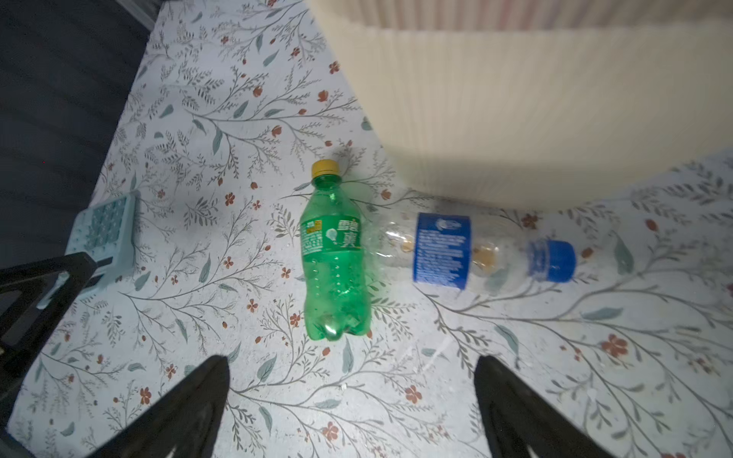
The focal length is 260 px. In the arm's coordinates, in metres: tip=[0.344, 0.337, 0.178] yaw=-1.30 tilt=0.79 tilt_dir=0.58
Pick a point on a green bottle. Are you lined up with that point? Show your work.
Green bottle: at (335, 258)
Where the gripper would land if it went straight down: (400, 326)
Offset right in the picture ~ -0.046 m
Offset up in the picture ~ 0.055 m
Picture right, in the arm's axes = (cos(yaw), sin(yaw)) = (cos(-1.30), sin(-1.30)) = (0.267, -0.964)
Picture up, in the arm's axes = (-sin(yaw), cos(yaw)) = (0.964, 0.267)
Move = offset right * picture right + offset up * picture up = -0.046 * (0.267, -0.964) + 0.055 * (0.964, 0.267) = (0.041, 0.059) m
Target = tip + move = (0.344, 0.337) + (0.041, 0.059) = (0.385, 0.396) m
Length of the move = sqrt(0.041**2 + 0.059**2) = 0.072 m
Lined up (within 0.02 m)? 0.072 >= 0.02, so no
